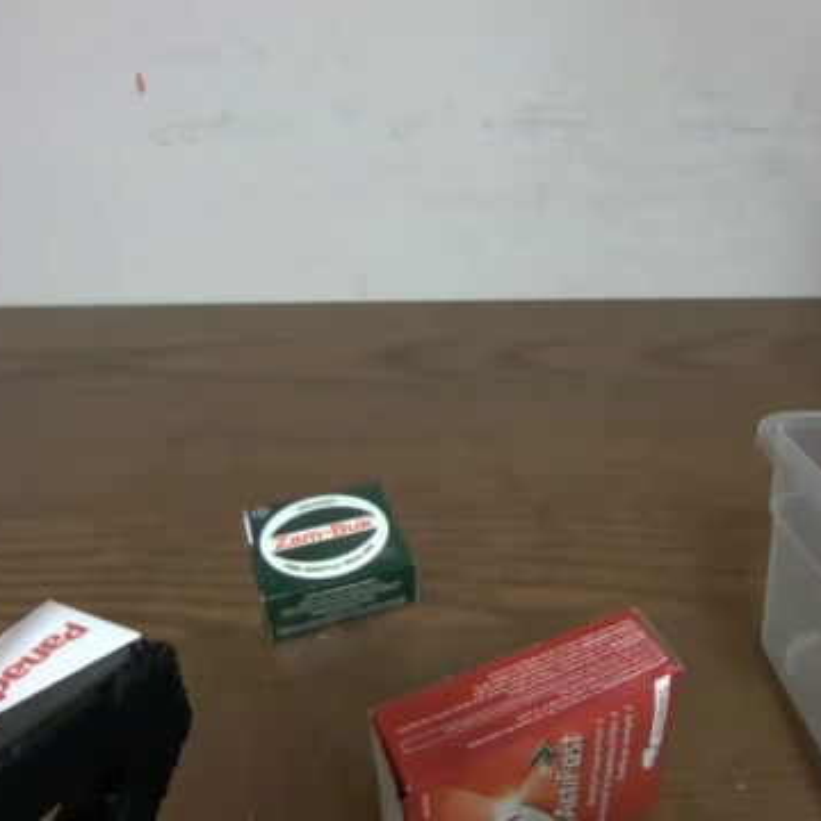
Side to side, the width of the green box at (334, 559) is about 2.5 in.
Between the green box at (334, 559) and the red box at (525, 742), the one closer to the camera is the red box.
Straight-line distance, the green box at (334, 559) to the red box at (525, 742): 5.7 in.
